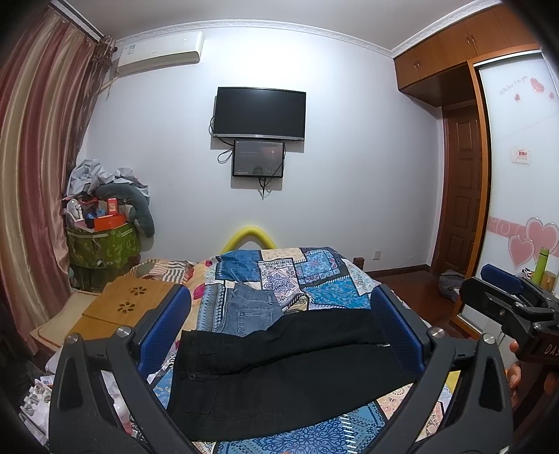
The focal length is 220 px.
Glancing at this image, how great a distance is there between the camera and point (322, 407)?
0.25 metres

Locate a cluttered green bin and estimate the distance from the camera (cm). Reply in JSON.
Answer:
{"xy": [101, 248], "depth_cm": 113.6}

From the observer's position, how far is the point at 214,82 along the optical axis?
145.1 centimetres

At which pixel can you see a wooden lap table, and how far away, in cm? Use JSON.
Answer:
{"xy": [126, 307], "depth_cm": 61.0}

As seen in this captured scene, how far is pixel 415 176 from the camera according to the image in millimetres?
1940

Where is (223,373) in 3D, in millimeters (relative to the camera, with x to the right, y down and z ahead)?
(-124, 322, 374)

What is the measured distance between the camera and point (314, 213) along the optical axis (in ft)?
6.01

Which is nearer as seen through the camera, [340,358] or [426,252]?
[340,358]

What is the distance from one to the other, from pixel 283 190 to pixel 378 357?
1492mm

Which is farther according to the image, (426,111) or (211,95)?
(426,111)

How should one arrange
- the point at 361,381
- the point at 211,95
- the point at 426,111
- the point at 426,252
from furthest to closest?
the point at 426,252
the point at 426,111
the point at 211,95
the point at 361,381

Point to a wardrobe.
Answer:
(517, 210)

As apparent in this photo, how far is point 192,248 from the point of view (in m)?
1.72

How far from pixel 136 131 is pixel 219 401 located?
196.3cm

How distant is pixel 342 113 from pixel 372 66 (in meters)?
0.76

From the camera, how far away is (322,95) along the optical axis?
1616mm

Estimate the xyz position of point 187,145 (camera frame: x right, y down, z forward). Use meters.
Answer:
(-0.751, -0.644, 1.538)

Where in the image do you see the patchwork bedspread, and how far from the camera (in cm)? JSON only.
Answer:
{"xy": [314, 272], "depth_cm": 94.9}

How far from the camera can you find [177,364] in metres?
0.38

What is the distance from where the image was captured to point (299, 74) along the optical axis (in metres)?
1.54

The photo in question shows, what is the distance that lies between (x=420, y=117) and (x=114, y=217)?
305.8 centimetres
